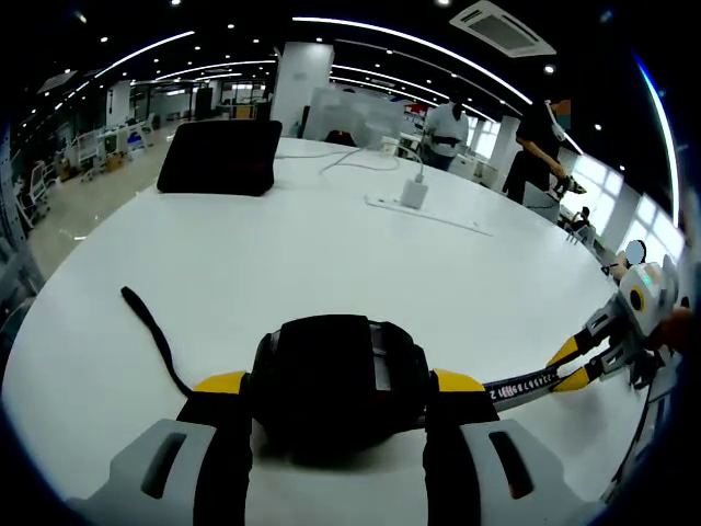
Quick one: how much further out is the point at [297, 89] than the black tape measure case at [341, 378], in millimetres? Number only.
3623

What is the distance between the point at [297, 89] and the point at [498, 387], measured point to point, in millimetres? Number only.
5321

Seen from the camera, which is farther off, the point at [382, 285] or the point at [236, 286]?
point at [382, 285]

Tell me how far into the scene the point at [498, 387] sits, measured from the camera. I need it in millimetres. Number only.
152

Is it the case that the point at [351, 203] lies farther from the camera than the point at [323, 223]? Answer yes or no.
yes

